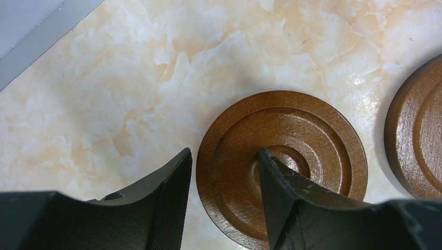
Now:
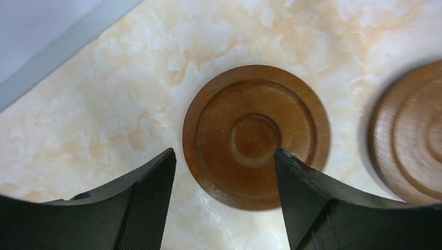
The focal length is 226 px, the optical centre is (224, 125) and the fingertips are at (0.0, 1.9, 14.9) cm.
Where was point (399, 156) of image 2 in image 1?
[423, 157]
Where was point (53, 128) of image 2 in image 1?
[30, 133]
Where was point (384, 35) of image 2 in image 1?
[406, 16]
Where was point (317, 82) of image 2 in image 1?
[326, 73]
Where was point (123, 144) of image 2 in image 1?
[109, 149]
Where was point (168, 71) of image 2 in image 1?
[155, 64]
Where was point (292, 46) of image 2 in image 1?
[297, 31]
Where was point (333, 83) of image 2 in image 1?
[345, 74]
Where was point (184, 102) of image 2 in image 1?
[175, 100]
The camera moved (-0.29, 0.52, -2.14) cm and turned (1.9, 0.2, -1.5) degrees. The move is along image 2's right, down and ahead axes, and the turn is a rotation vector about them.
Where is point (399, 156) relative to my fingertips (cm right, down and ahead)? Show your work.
Same point in image 1: (423, 157)
Lens distortion: small
Without the rotation = (423, 157) rotated by (-1.9, -0.2, 1.5) degrees = (422, 170)
Parallax in x = 422 − 399 = 23 px
Pixels from centre = 422 − 224 = 198 px
Depth = (focal length × move right − pixels from centre × move ahead) / parallax = (226 × (-0.29) − 198 × (-2.14)) / 23 = (-65.54 − (-423.72)) / 23 = 358.18 / 23 = 15.6 cm
Right of the camera = (x − centre x) × depth / focal length = (399 − 224) × 15.6 / 226 = 12.1 cm
Down from the camera = (y − centre y) × depth / focal length = (156 − 125) × 15.6 / 226 = 2.1 cm
Offset = (right, down, depth) − fingertips = (12.1, 2.1, 15.6) − (0.0, 1.9, 14.9) = (12.1, 0.2, 0.7) cm
Between the fingers? no
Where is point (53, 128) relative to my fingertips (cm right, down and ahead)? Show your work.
Same point in image 1: (30, 133)
Lens distortion: small
Without the rotation = (30, 133) rotated by (-1.9, -0.2, 1.5) degrees = (28, 135)
Parallax in x = 28 − 53 = -25 px
Pixels from centre = 28 − 224 = -196 px
Depth = (focal length × move right − pixels from centre × move ahead) / parallax = (226 × (-0.29) − (-196) × (-2.14)) / (-25) = (-65.54 − 419.44) / (-25) = -484.98 / (-25) = 19.4 cm
Right of the camera ≈ -14.9 cm
Down from the camera ≈ 0.3 cm
Offset = (right, down, depth) − fingertips = (-14.9, 0.3, 19.4) − (0.0, 1.9, 14.9) = (-14.9, -1.6, 4.5) cm
Between the fingers? no
